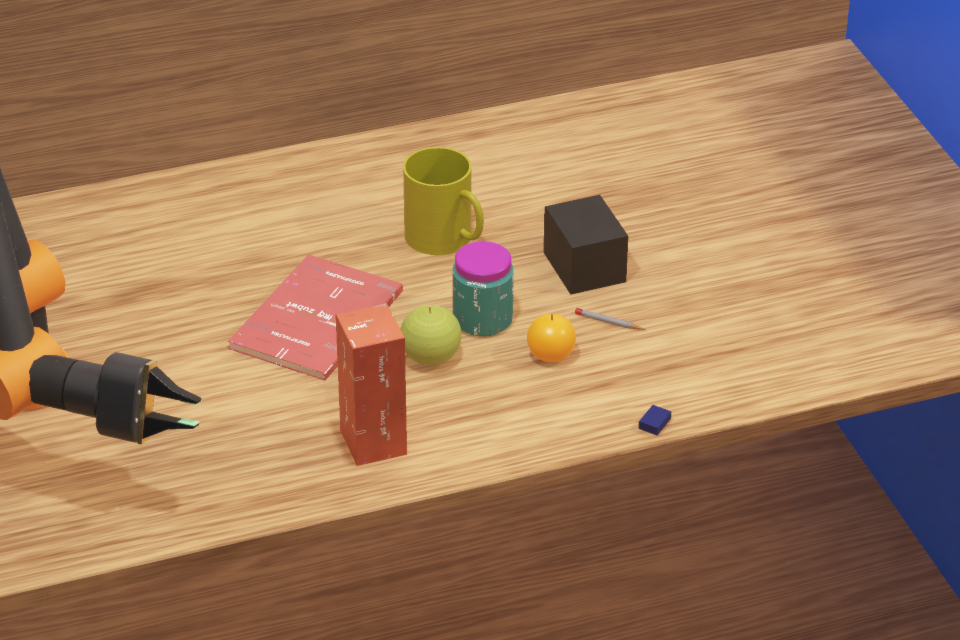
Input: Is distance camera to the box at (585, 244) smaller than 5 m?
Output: yep
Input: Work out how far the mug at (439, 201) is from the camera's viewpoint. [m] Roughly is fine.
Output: 3.5 m
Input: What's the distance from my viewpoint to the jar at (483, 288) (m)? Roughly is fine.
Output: 3.3 m
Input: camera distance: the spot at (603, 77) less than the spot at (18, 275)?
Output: nope
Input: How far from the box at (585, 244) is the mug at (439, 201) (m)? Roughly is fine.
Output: 0.2 m
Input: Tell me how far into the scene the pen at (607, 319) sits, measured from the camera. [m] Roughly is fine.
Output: 3.4 m
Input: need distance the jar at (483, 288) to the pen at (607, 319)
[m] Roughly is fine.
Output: 0.2 m
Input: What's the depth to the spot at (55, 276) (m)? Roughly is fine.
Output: 3.2 m
